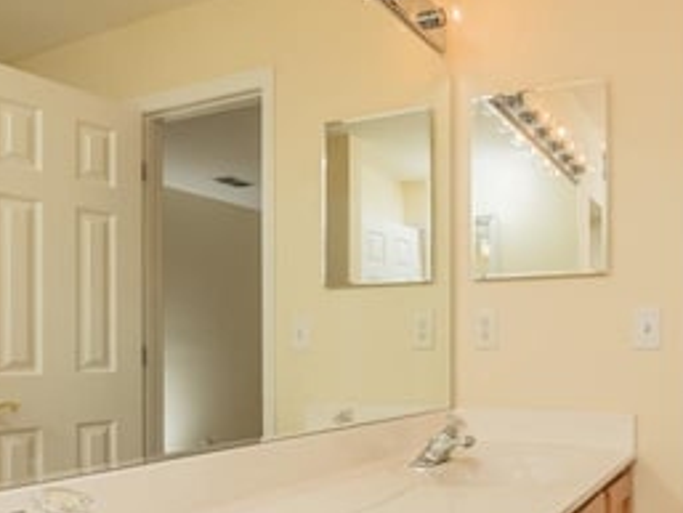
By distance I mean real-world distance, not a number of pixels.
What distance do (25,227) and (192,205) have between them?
0.31 metres

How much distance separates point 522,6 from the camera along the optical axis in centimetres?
195

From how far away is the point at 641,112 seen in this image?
1.70 metres

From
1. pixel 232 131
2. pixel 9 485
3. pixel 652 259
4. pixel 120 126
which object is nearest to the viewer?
pixel 9 485

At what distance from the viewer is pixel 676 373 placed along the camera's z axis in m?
1.55

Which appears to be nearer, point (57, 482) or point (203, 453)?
point (57, 482)

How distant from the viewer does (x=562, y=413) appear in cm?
170

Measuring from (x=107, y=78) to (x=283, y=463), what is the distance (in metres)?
0.74

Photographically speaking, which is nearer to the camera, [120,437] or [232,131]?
[120,437]

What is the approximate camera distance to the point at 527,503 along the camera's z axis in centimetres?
109

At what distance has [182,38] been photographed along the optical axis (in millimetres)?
1267

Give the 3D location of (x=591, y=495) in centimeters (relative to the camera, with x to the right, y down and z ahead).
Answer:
(52, 49, 121)

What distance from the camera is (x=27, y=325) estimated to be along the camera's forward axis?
1024 millimetres

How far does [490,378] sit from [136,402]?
1065 mm

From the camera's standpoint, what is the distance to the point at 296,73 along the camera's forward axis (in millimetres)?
1534

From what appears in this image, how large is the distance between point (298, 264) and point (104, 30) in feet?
1.88

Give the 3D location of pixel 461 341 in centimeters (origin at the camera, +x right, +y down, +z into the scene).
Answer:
(38, 26, 193)

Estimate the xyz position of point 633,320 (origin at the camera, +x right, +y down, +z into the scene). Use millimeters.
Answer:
(804, 171, 1628)

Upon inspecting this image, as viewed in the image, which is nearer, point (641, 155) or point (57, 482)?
point (57, 482)

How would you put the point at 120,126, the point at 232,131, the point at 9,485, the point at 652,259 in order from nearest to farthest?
1. the point at 9,485
2. the point at 120,126
3. the point at 232,131
4. the point at 652,259

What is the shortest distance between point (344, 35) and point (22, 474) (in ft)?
3.89

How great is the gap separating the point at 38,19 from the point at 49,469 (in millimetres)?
626

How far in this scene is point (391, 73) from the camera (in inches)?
72.9
